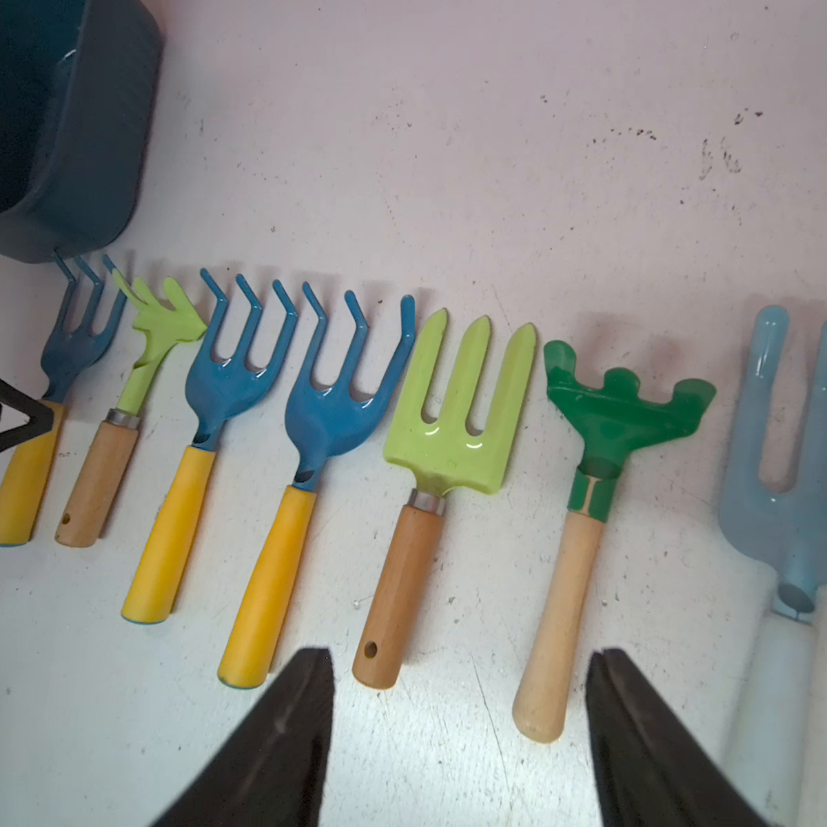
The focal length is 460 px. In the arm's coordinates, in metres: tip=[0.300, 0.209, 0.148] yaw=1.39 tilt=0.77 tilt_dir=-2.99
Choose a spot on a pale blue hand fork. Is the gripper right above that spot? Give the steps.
Pale blue hand fork: at (823, 544)
Going straight down, the gripper lands at: (556, 608)
Offset right in the image: about 0.107 m
Offset up in the image: about 0.027 m
Image right, in the arm's axes = (cos(yaw), sin(yaw)) = (cos(1.39), sin(1.39)) = (0.180, 0.984)
Image up, in the arm's axes = (-sin(yaw), cos(yaw)) = (-0.984, 0.180)
Move = offset right * image right + offset up * image up = 0.107 * (0.180, 0.984) + 0.027 * (-0.984, 0.180) = (-0.007, 0.110) m
New position = tip + move = (0.300, 0.209) + (-0.007, 0.110) = (0.293, 0.319) m
Length of the move = sqrt((-0.007)^2 + 0.110^2) = 0.110 m
Lined up (within 0.02 m)? 0.110 >= 0.02, so no
